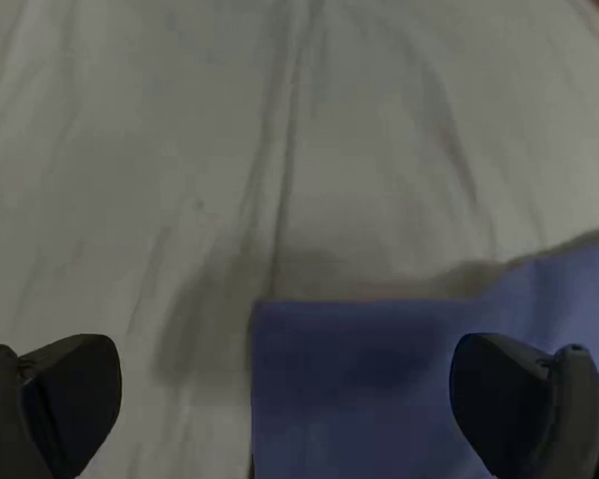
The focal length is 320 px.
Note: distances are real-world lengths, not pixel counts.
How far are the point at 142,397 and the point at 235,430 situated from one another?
35 millimetres

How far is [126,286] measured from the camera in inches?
4.35

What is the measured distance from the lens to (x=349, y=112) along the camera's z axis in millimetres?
148

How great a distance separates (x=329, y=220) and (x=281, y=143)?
0.136 ft

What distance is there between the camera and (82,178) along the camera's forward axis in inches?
4.76

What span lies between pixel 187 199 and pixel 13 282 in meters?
0.091

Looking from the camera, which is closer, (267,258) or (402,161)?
(267,258)

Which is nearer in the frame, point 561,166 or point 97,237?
point 97,237

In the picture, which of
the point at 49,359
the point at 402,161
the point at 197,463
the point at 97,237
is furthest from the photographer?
the point at 402,161

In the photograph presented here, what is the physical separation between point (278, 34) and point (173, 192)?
0.117m

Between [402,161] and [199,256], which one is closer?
[199,256]

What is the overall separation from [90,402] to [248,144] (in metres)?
0.116

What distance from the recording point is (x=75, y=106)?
0.434ft

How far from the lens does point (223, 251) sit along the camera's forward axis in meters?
0.119

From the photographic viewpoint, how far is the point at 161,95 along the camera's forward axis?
0.140m

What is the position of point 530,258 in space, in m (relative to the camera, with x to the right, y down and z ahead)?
(0.115, 0.014, 0.134)

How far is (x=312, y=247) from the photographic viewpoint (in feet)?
0.407

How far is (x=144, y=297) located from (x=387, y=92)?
0.155 m

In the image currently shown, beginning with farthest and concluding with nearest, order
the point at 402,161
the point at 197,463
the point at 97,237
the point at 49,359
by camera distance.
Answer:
the point at 402,161 > the point at 97,237 > the point at 197,463 > the point at 49,359

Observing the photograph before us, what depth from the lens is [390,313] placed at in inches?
4.68

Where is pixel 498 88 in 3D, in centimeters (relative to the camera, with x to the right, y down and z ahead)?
(13.9, -9.8, 17.4)

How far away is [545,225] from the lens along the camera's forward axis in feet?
0.464

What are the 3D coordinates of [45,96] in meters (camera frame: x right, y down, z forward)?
(-0.149, -0.078, 0.132)
